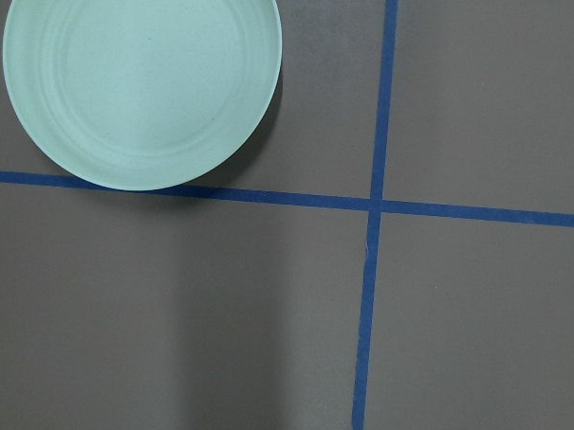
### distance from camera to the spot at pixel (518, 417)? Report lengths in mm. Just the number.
359

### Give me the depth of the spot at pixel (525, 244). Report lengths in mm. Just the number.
357

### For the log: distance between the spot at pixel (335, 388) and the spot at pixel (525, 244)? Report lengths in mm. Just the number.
196

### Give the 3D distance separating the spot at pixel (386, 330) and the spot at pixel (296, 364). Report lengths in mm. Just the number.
81

